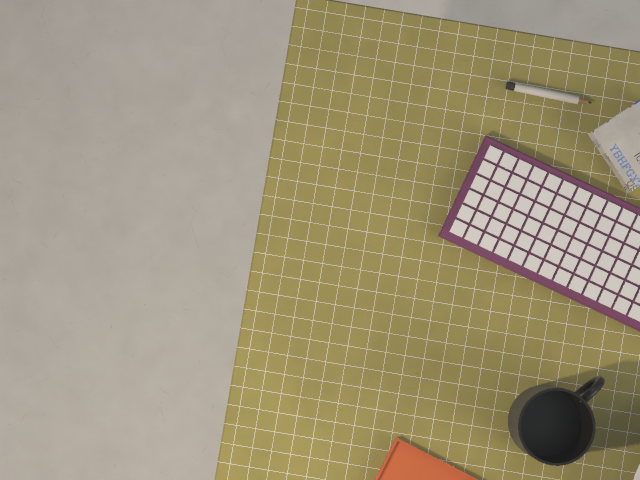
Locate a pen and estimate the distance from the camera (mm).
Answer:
(545, 93), 2012 mm

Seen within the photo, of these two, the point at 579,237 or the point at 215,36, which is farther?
the point at 215,36

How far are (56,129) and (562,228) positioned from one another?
3.188ft

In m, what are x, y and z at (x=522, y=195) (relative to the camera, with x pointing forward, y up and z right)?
(2.002, 0.052, 0.235)

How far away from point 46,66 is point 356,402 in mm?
933

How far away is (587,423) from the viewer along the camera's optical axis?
1938mm

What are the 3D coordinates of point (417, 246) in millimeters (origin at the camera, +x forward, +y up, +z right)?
(2013, -8, 114)

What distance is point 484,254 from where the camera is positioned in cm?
199.8

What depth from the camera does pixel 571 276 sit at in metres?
2.00

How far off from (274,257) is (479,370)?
273 millimetres

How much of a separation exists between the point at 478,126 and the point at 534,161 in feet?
0.26

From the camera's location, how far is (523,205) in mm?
1998

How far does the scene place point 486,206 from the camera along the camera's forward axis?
1998 mm

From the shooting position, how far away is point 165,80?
266.8 cm

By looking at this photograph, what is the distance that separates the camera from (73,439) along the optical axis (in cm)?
264.0

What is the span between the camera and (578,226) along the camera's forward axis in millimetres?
2000

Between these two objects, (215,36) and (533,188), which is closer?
(533,188)

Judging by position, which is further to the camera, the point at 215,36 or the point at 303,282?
the point at 215,36
